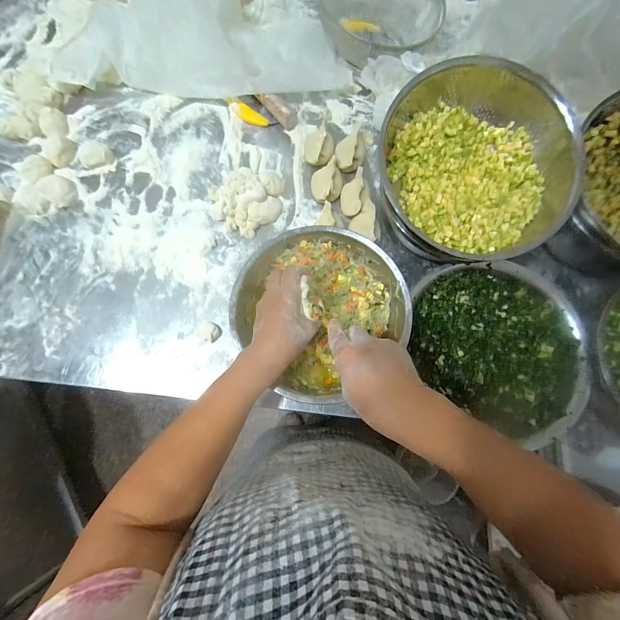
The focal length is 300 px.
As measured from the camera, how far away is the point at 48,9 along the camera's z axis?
2.354 ft

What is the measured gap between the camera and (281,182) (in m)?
0.57

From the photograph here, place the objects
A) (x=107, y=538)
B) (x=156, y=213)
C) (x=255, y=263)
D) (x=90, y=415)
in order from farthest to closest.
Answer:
(x=90, y=415), (x=156, y=213), (x=255, y=263), (x=107, y=538)

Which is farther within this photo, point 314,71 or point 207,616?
point 314,71

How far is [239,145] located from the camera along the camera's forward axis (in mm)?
600

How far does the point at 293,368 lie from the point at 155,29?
0.69 metres

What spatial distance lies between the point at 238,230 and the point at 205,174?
144mm

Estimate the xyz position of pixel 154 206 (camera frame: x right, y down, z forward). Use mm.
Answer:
(-297, -198, 567)

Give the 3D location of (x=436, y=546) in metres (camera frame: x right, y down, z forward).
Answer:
(0.093, 0.174, 0.218)

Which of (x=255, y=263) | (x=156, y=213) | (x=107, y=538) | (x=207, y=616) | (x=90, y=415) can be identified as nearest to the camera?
(x=207, y=616)

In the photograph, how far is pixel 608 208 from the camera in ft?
1.55

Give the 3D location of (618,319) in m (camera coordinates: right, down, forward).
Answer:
(0.497, 0.015, 0.477)

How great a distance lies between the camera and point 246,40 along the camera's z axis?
1.952ft

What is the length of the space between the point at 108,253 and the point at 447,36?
88.4 cm

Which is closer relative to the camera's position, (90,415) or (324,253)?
(324,253)

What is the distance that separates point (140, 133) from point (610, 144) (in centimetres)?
84.1

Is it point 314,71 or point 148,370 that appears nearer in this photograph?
point 148,370

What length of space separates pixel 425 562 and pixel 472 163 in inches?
21.19

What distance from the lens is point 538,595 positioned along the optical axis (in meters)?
0.21

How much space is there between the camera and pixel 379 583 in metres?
0.16

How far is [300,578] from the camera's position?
180 millimetres

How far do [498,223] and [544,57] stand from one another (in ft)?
0.93

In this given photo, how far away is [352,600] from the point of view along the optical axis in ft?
0.47
